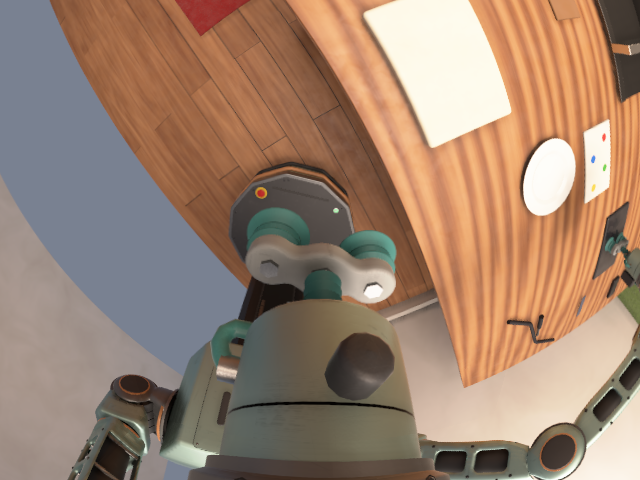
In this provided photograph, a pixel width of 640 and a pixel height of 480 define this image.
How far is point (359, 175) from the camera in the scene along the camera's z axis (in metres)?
1.203

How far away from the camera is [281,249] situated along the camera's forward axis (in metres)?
0.105

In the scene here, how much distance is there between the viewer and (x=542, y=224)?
454 mm

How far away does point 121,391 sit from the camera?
1.010ft

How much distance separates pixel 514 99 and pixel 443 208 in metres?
0.258

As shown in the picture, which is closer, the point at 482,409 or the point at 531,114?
the point at 531,114

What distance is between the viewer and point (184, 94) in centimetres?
97.2

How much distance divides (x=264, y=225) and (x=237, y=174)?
1.198m

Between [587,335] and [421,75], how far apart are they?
1544mm

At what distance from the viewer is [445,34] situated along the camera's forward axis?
10.31 inches

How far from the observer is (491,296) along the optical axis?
0.580 m

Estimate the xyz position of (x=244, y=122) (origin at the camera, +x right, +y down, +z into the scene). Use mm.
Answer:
(-348, -541, 1065)

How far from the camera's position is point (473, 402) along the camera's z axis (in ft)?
3.137

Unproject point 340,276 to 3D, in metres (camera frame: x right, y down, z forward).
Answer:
(0.009, 0.016, 0.112)

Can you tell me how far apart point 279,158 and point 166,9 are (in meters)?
1.005

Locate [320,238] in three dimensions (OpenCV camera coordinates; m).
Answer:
(0.002, -0.006, 1.101)

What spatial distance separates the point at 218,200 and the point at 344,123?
0.753 m

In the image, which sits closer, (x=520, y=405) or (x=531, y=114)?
(x=531, y=114)

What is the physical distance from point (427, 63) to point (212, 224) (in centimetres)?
133.1

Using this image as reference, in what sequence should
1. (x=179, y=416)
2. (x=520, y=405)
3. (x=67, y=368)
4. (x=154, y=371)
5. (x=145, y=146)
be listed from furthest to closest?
(x=154, y=371)
(x=67, y=368)
(x=145, y=146)
(x=520, y=405)
(x=179, y=416)

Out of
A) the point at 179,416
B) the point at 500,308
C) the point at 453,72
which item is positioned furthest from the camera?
the point at 500,308

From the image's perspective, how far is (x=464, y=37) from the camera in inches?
10.21

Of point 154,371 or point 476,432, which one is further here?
point 154,371
